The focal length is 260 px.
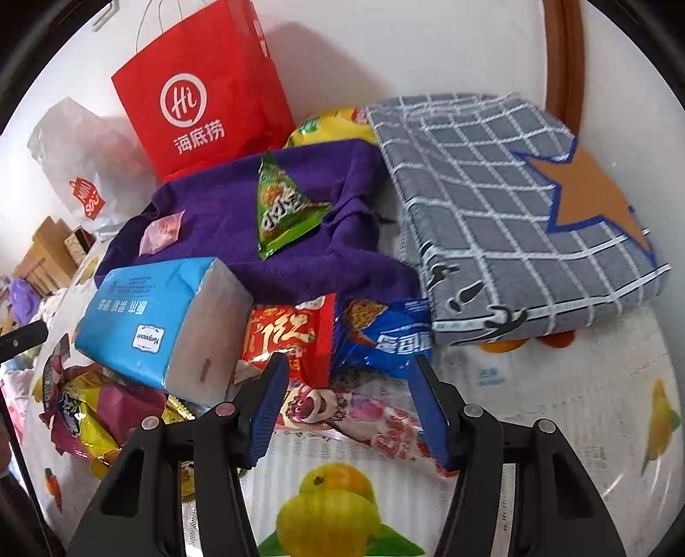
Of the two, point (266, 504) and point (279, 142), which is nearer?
point (266, 504)

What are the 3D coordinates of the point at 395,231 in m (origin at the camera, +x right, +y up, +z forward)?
(0.040, 0.051, 0.218)

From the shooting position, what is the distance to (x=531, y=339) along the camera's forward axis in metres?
0.137

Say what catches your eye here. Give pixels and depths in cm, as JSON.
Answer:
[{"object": "purple towel", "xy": [223, 240], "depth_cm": 24.6}, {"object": "long pink strawberry-bear packet", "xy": [343, 411], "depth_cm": 11.6}, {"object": "small pink packet", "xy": [161, 229], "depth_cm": 26.1}, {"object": "green packet", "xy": [283, 206], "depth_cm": 20.2}, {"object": "red packet", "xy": [291, 339], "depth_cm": 13.8}, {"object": "yellow bag", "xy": [330, 124], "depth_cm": 30.2}]

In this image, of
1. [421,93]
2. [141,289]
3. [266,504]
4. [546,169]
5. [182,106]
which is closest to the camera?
[266,504]

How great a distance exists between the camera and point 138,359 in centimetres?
10.9

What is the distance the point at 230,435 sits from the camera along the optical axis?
0.063m

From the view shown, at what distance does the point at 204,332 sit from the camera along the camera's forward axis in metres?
0.134

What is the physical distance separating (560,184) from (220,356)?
1.086 feet

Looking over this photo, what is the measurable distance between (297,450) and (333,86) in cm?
46.2

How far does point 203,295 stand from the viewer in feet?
0.444

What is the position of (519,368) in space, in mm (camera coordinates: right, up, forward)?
(103, -46, 129)

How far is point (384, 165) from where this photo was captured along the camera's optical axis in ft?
0.823

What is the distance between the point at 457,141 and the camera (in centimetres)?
24.8

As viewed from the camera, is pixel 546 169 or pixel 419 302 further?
pixel 546 169

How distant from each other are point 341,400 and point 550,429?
93mm

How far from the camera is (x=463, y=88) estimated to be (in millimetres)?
307

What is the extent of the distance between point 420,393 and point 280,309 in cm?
9.4
